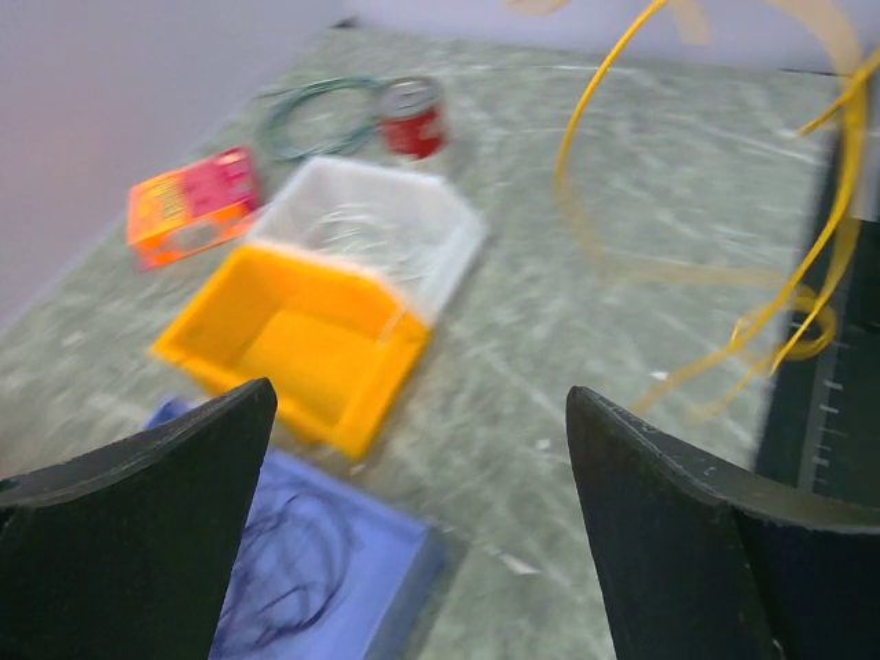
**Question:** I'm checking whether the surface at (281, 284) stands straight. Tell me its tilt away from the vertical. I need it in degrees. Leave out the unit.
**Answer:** 1

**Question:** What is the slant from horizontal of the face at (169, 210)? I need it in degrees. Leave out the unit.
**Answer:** 1

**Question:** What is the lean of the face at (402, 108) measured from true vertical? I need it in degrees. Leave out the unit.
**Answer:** 88

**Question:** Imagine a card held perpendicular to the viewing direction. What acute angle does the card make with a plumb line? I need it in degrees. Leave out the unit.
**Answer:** 54

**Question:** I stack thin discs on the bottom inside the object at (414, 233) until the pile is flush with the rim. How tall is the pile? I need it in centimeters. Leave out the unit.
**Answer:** 7

